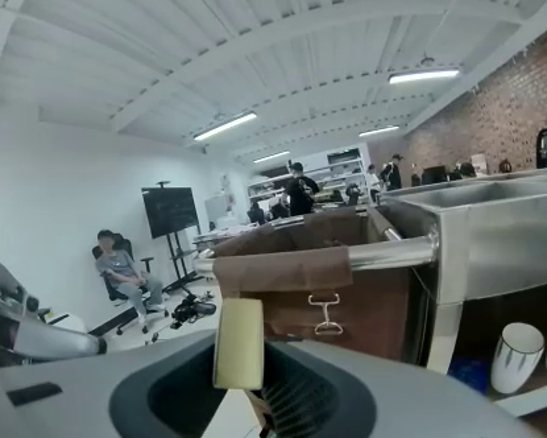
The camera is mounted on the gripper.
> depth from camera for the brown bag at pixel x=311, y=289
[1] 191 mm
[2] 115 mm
[1]
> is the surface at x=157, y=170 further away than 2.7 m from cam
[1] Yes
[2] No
[1]
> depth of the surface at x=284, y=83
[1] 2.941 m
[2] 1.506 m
[1]
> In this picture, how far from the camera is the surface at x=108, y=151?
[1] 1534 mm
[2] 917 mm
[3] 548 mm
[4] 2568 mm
[4]
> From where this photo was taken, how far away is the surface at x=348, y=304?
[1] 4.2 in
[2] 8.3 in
[2]
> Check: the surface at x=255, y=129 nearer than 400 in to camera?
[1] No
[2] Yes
[2]
